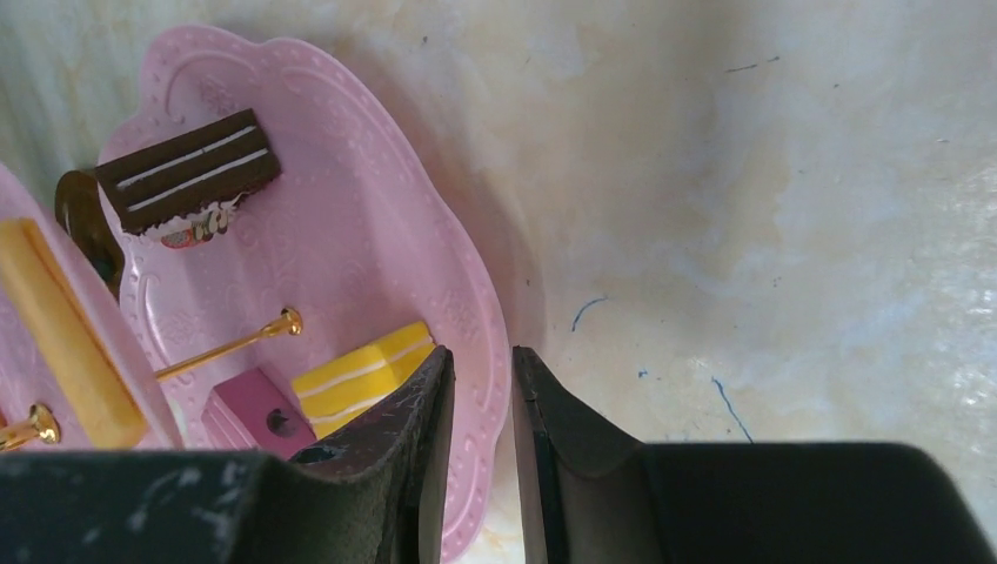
Input: With pixel x growing to the right, is the x of the yellow cake block at <350, 382> minus the x of the yellow snack at <32, 279> negative or positive?
Output: positive
Input: Using a depth slice that isolates whichever of the brown snack at <209, 167> and the yellow snack at <32, 279> is nearer, would the slice contain the yellow snack at <32, 279>?
Output: yes
Input: Poking the yellow snack at <32, 279> so it moves toward the image's vertical centre line: right or left side?
Output: left
